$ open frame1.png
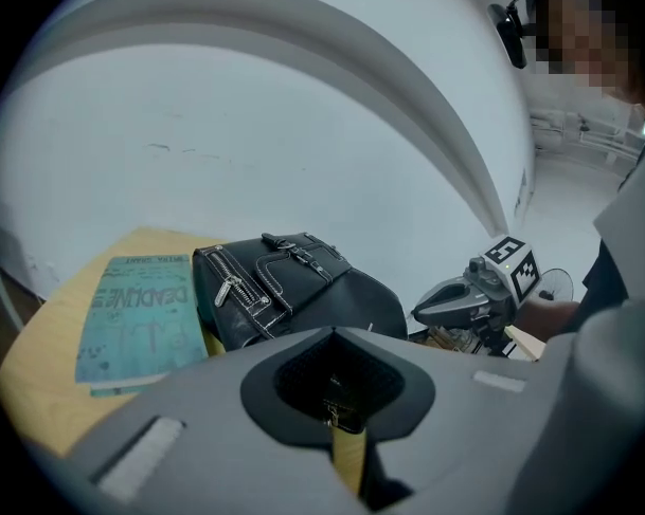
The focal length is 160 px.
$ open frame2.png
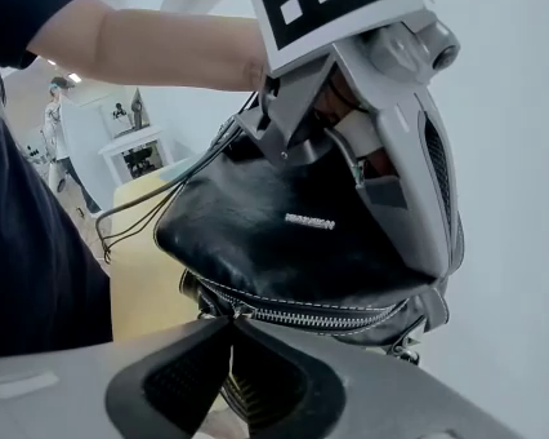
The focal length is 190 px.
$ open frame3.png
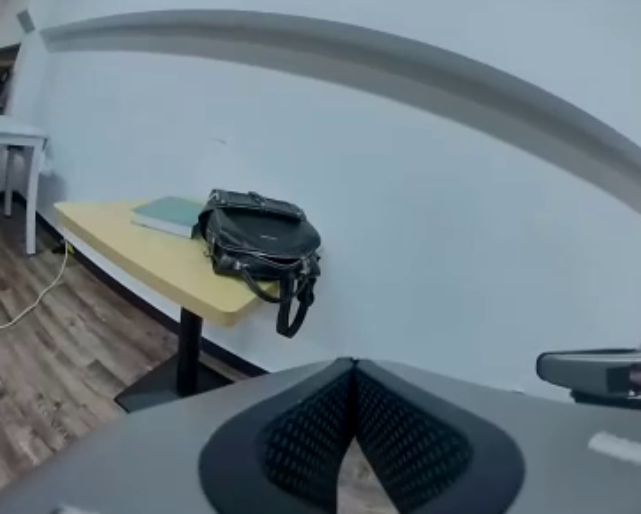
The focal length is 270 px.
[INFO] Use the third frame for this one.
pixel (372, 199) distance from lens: 87.7 cm
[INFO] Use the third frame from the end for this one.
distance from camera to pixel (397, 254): 74.0 cm
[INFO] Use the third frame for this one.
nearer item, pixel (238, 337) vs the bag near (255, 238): The bag near (255, 238)
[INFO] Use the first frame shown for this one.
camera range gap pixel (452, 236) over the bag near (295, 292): 66.3 cm
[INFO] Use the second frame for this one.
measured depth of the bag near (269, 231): 13.5 cm
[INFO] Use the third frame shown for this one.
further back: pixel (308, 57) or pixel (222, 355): Pixel (222, 355)
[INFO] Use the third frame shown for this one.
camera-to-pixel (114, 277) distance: 138.9 cm
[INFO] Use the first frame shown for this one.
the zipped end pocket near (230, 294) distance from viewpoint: 15.0 cm
